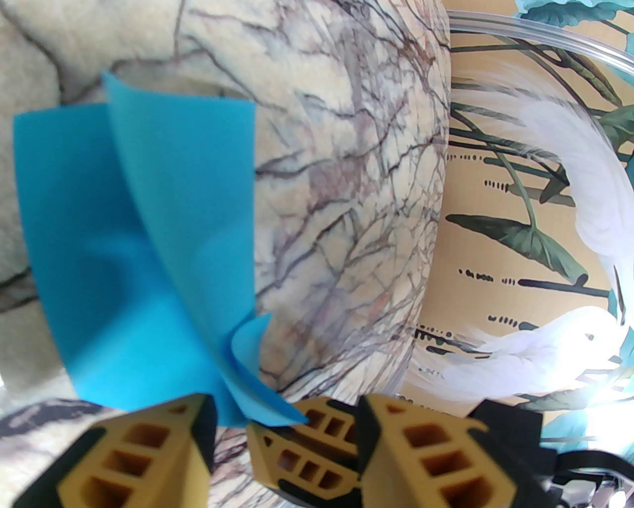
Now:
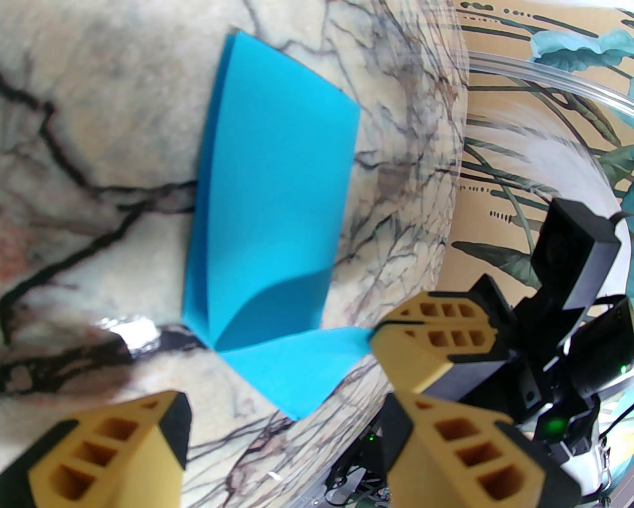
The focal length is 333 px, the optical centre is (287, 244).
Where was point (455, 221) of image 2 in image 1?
[447, 193]
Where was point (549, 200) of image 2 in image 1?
[547, 166]
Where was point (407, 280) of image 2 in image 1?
[384, 274]
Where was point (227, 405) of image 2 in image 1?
hidden
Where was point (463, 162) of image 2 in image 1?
[451, 130]
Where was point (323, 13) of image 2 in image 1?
[176, 6]
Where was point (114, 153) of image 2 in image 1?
out of view
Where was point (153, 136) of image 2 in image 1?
out of view
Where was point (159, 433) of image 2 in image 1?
on the gripper
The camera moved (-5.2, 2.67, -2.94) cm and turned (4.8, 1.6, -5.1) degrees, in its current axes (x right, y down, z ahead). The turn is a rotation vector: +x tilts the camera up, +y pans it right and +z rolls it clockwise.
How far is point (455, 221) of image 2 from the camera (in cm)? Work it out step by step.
Same point in image 1: (447, 193)
Lens distortion: too large to triangulate
Estimated depth ≈ 65.3 cm
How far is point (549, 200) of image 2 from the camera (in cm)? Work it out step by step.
Same point in image 1: (547, 166)
Lens distortion: too large to triangulate
Estimated depth ≈ 52.4 cm
